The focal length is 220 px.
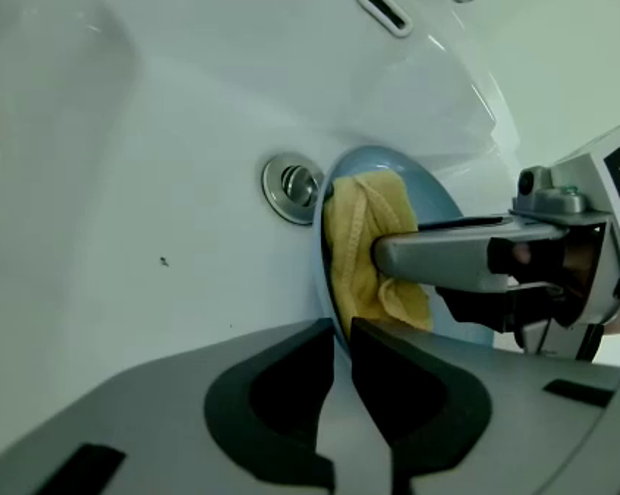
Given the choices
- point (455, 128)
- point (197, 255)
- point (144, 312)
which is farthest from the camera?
point (455, 128)

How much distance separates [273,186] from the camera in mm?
153

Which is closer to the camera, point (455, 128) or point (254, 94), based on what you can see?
point (254, 94)

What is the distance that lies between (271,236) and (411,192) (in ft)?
0.57

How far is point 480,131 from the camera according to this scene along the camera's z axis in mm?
208

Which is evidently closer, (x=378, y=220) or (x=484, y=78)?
(x=378, y=220)

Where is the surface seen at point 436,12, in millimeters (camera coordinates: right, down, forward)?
(133, -255, 135)

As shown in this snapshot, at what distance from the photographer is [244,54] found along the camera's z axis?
4.65 inches

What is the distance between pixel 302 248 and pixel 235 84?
13.4 cm

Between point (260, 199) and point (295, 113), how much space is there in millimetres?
86

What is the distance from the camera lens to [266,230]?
14.6cm

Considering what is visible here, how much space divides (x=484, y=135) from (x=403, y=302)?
0.26 m

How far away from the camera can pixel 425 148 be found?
22.6 cm

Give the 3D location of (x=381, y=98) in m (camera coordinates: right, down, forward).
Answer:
(0.064, -0.135, 0.165)

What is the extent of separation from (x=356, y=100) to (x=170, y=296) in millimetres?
198

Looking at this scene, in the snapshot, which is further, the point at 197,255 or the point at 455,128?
the point at 455,128

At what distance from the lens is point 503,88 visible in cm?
26.2

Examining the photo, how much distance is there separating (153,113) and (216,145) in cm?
4.5

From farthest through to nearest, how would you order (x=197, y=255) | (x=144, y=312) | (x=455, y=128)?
1. (x=455, y=128)
2. (x=197, y=255)
3. (x=144, y=312)

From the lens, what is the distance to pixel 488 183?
25.1 centimetres

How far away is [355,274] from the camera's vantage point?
128 mm

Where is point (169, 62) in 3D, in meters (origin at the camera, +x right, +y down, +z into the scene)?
(-0.102, -0.121, 0.109)

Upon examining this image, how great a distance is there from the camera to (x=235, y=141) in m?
0.14
